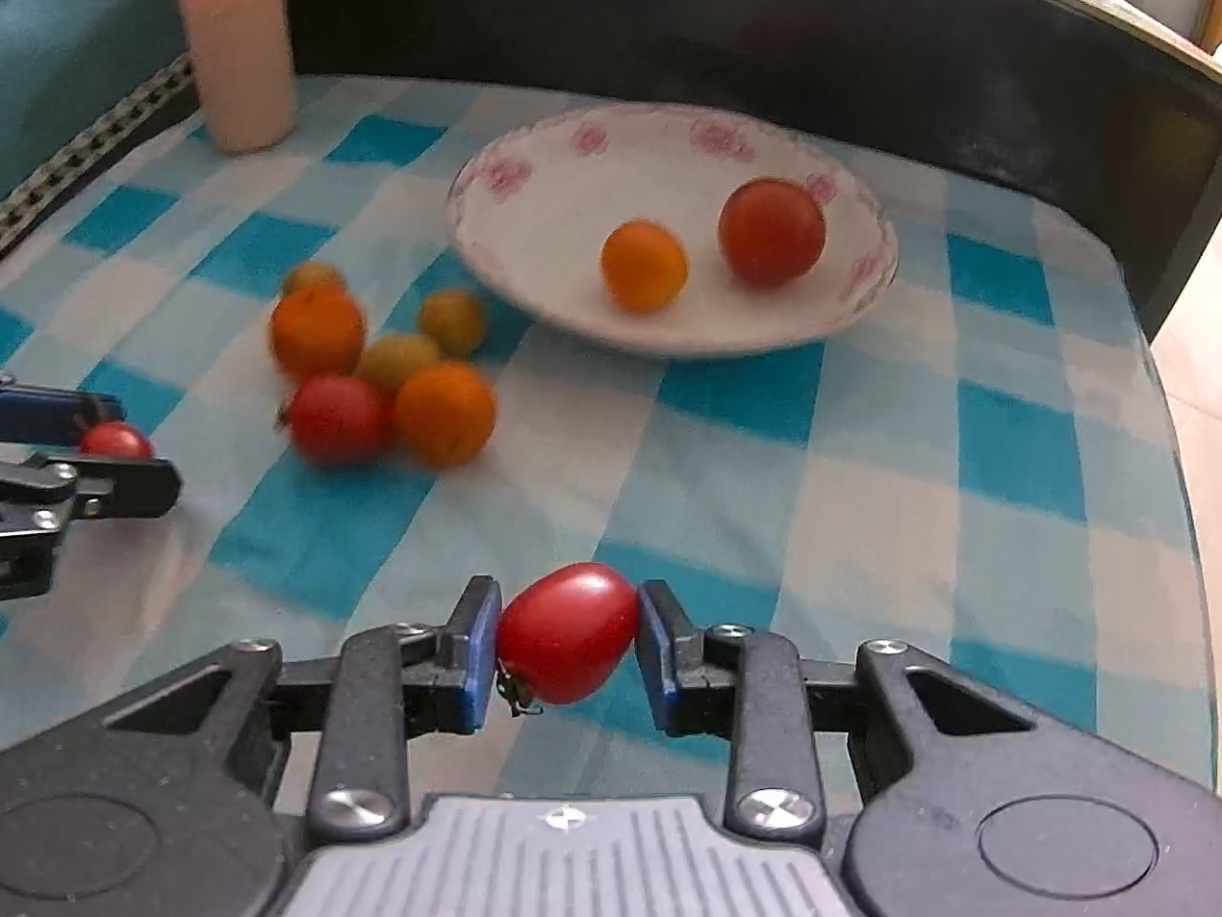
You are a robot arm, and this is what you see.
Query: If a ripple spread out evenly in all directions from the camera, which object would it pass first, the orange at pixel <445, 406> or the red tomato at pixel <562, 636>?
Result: the red tomato
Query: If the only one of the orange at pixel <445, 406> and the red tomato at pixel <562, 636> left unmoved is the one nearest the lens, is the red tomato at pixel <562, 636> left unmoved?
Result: yes
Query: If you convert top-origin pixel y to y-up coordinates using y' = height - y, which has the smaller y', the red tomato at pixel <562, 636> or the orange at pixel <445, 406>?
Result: the red tomato
